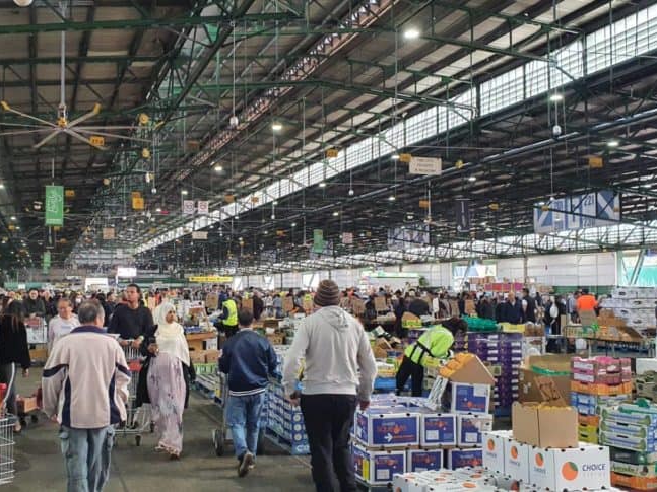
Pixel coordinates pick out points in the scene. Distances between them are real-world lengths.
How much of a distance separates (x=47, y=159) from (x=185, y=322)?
408 inches

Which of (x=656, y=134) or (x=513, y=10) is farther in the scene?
(x=656, y=134)

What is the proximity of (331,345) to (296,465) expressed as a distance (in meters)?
2.67

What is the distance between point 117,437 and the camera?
790cm

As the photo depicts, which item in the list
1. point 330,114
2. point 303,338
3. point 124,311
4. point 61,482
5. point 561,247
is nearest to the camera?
point 303,338

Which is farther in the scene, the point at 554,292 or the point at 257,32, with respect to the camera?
the point at 554,292

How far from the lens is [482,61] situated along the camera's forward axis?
18034 millimetres

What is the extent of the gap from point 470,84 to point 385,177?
1080 cm

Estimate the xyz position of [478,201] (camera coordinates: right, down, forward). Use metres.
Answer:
(6.82, -2.05, 32.04)

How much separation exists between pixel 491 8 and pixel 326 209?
17.7 metres

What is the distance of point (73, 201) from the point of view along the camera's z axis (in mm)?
34166

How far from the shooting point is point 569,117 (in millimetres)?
19638

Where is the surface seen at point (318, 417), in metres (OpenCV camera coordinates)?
(-0.07, 1.19, 4.75)

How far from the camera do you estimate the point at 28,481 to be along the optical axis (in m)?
6.03

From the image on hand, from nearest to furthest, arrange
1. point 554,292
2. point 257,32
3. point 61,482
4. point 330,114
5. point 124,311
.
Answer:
point 61,482
point 124,311
point 257,32
point 330,114
point 554,292

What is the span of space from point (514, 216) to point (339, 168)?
17.6m

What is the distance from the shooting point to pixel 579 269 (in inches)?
2001

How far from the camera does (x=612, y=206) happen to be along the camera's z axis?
22194mm

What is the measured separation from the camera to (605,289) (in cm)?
4677

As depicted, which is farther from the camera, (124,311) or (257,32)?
(257,32)

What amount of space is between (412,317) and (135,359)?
32.1 feet

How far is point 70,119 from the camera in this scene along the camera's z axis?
53.7 ft

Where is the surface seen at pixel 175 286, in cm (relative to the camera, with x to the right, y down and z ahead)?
(-1216, 322, 5295)
